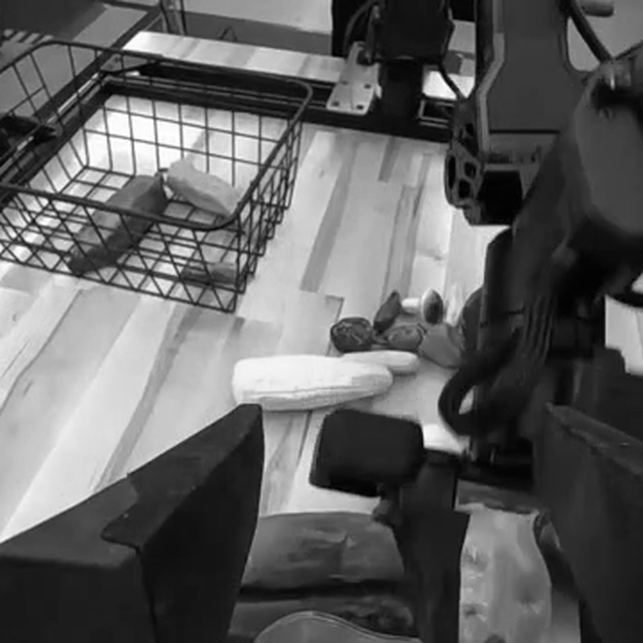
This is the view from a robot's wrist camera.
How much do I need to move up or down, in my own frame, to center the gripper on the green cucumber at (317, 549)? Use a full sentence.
In the wrist camera image, the vertical offset of the green cucumber at (317, 549) from the gripper's pointing line is 0.185 meters down.
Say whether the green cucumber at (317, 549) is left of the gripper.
yes
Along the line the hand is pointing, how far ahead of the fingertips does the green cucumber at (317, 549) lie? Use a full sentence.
Projected onto the approach axis, the distance from the fingertips to the green cucumber at (317, 549) comes to 0.180 meters.
